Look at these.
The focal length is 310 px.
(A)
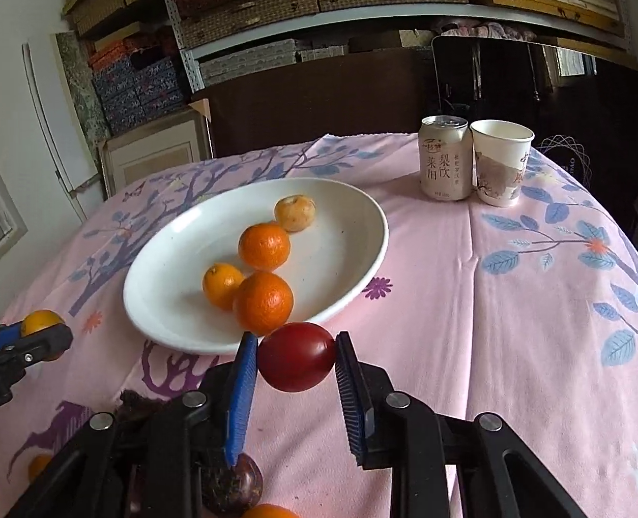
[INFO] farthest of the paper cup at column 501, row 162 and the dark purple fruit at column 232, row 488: the paper cup
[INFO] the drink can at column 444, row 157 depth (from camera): 12.1 in
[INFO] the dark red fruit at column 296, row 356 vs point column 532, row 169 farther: point column 532, row 169
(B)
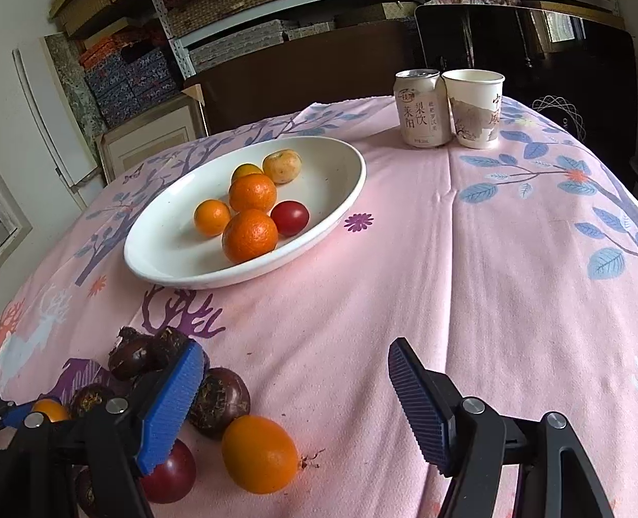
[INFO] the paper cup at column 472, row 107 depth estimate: 11.1 in
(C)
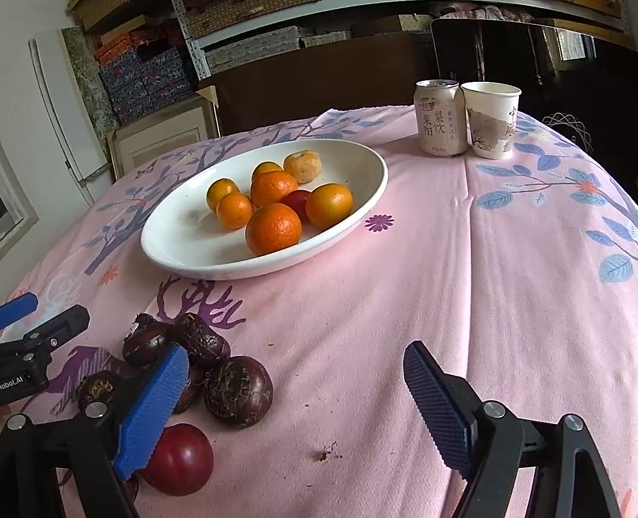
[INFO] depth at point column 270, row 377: 7.0 in
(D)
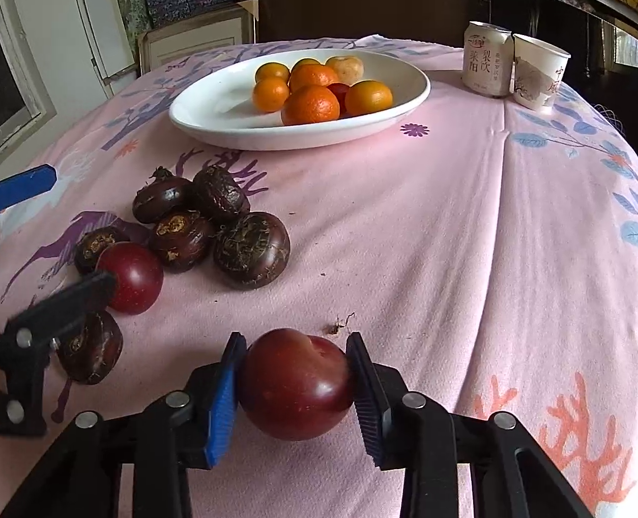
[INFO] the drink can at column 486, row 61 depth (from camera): 10.7 in
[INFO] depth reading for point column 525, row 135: 9.2 in
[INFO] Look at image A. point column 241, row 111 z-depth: 42.9 in
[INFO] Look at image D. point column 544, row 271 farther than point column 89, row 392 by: 0.8 in
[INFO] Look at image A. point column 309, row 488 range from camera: 5.5 in
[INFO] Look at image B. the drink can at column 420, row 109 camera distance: 12.4 in
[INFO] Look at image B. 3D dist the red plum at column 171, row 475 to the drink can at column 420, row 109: 15.3 in
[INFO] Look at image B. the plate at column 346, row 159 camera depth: 12.4 in
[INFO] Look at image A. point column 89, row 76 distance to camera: 42.5 in
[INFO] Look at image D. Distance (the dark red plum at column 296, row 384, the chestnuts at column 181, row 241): 4.3 in
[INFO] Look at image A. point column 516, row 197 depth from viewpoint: 11.9 in
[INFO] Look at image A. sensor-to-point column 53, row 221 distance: 40.6 in
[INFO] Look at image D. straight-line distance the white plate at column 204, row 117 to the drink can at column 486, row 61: 12.8 in
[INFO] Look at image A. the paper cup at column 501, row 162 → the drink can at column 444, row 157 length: 2.5 in
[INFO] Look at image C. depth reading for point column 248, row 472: 5.2 in
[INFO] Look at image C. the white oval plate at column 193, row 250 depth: 11.3 in
